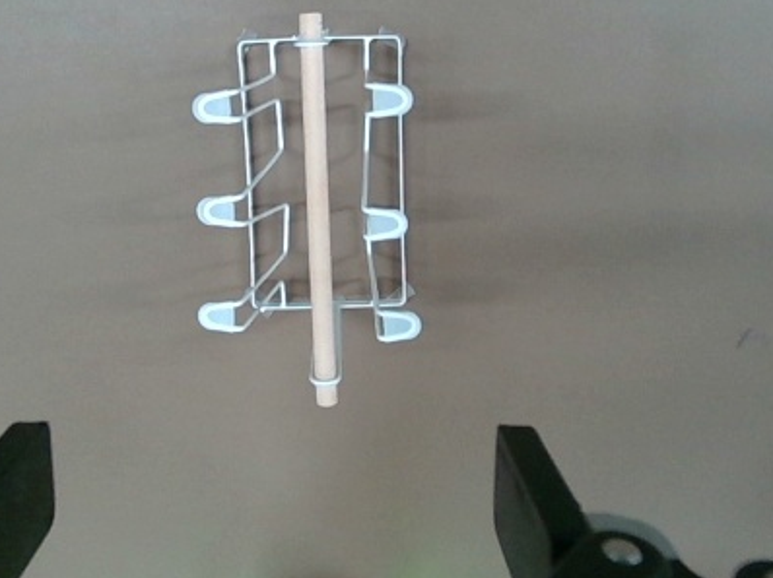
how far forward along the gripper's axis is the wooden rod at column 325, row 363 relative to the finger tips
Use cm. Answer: 30.9
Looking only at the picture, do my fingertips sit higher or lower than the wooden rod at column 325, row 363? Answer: lower
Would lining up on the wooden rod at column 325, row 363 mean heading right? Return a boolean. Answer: true
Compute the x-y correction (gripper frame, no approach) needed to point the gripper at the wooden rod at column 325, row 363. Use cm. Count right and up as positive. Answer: [1.3, -7.8]
